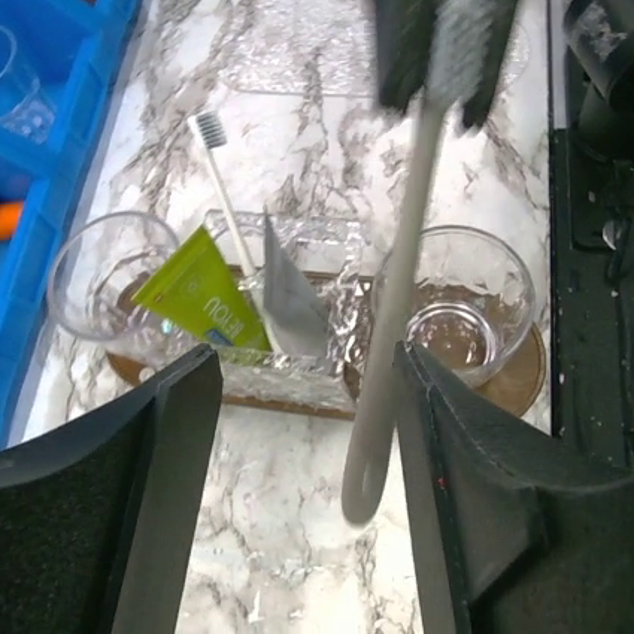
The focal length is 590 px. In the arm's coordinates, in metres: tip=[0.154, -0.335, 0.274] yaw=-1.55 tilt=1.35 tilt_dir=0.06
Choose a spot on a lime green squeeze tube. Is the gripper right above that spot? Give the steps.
Lime green squeeze tube: at (194, 291)
Where the gripper would land: (384, 490)
Gap right in the picture: about -0.077 m
Gap up in the picture: about 0.074 m
Picture right, in the arm's axes = (cos(yaw), sin(yaw)) = (cos(-1.55), sin(-1.55)) = (0.021, -1.000)
Picture up, in the arm's axes = (-sin(yaw), cos(yaw)) = (1.000, 0.021)
Move = gap right * picture right + gap up * picture up = -0.077 * (0.021, -1.000) + 0.074 * (1.000, 0.021) = (0.072, 0.079) m
Target = tip + move = (0.154, -0.335) + (0.072, 0.079) = (0.226, -0.256) m
Distance to move = sqrt(0.072^2 + 0.079^2) = 0.107 m
Lined up (within 0.02 m)? 0.107 >= 0.02, so no
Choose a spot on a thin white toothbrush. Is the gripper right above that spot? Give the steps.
Thin white toothbrush: at (206, 130)
Where the gripper would land: (384, 490)
Gap right in the picture: about -0.081 m
Gap up in the picture: about 0.176 m
Picture right, in the arm's axes = (cos(yaw), sin(yaw)) = (cos(-1.55), sin(-1.55)) = (0.021, -1.000)
Picture up, in the arm's axes = (-sin(yaw), cos(yaw)) = (1.000, 0.021)
Move = gap right * picture right + gap up * picture up = -0.081 * (0.021, -1.000) + 0.176 * (1.000, 0.021) = (0.174, 0.085) m
Target = tip + move = (0.154, -0.335) + (0.174, 0.085) = (0.328, -0.250) m
Distance to move = sqrt(0.174^2 + 0.085^2) = 0.194 m
Lined up (within 0.02 m)? 0.194 >= 0.02, so no
